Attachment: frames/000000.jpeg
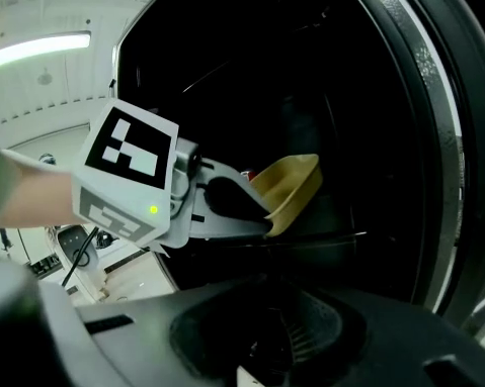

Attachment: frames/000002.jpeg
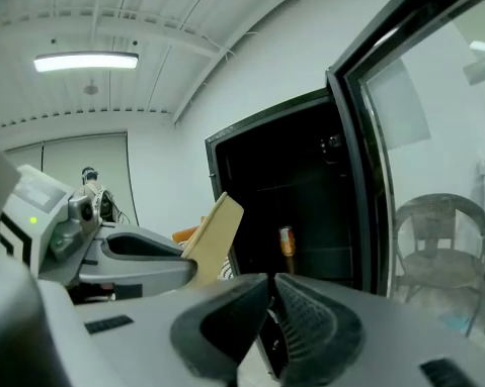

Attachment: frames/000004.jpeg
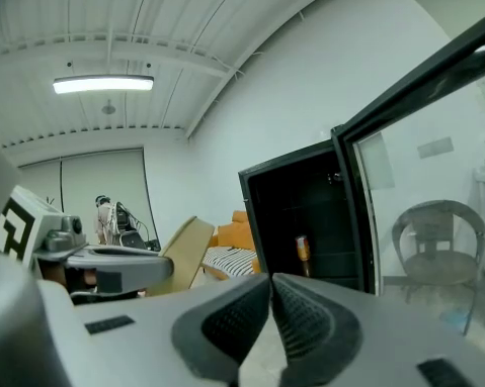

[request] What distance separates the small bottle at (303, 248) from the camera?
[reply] about 0.637 metres
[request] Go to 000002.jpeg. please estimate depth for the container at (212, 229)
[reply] about 0.181 metres
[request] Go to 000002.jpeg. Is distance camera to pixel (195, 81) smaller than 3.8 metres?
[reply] yes
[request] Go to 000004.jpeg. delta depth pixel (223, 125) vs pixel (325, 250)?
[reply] about 1.609 metres
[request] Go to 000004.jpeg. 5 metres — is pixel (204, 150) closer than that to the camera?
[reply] yes
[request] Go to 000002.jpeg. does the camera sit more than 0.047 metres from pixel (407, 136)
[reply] yes
